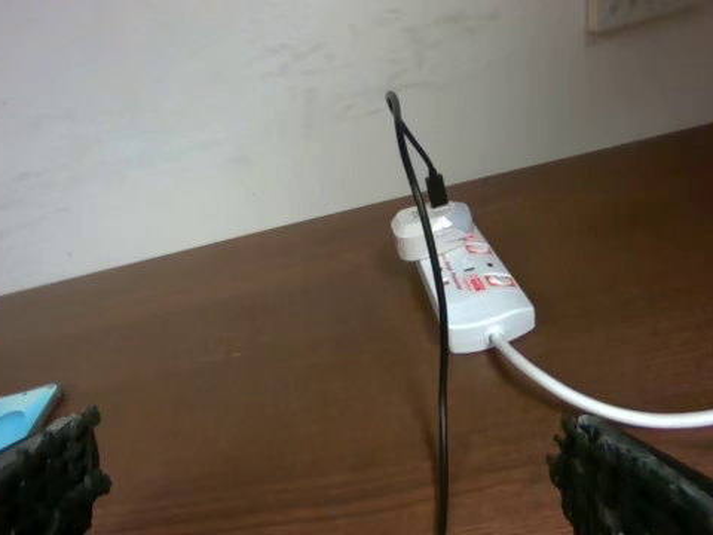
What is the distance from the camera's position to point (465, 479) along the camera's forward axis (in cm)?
26.7

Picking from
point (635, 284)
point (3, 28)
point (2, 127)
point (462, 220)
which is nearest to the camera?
point (635, 284)

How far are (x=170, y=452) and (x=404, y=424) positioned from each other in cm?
16.3

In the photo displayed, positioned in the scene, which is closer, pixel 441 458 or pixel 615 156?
pixel 441 458

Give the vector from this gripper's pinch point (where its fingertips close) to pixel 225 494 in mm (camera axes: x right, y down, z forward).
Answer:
(-75, 104, 195)

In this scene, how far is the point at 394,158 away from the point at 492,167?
12.6 centimetres

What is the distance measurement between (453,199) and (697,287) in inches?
10.81

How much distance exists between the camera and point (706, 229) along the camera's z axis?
420 mm

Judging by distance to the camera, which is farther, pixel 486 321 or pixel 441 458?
pixel 486 321

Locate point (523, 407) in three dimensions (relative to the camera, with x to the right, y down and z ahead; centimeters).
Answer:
(10.2, 8.6, 30.1)

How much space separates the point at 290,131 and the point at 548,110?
0.31 meters

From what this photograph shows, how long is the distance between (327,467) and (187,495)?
9.0 centimetres

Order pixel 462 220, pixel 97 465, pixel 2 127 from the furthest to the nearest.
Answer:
pixel 2 127, pixel 462 220, pixel 97 465

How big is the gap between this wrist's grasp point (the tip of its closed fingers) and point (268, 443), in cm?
24.4

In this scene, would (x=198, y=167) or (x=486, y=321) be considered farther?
(x=198, y=167)

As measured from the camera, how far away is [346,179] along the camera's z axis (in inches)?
23.86

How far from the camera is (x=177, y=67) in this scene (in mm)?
526

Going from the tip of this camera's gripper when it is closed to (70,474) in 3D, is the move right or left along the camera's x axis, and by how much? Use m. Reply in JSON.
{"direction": "left", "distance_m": 0.045}

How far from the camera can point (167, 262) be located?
24.03 inches

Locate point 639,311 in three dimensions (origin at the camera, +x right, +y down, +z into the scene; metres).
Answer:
(0.201, 0.031, 0.352)

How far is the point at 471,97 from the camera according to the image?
1.877ft

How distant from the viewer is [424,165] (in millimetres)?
605

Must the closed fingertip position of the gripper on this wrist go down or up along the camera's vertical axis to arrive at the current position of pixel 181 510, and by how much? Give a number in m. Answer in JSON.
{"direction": "down", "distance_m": 0.113}

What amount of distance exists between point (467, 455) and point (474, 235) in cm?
22.6

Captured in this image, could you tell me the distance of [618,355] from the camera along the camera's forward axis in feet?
1.05

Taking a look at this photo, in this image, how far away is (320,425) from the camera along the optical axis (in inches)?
12.65

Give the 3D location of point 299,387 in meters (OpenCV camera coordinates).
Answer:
(-0.043, 0.089, 0.357)
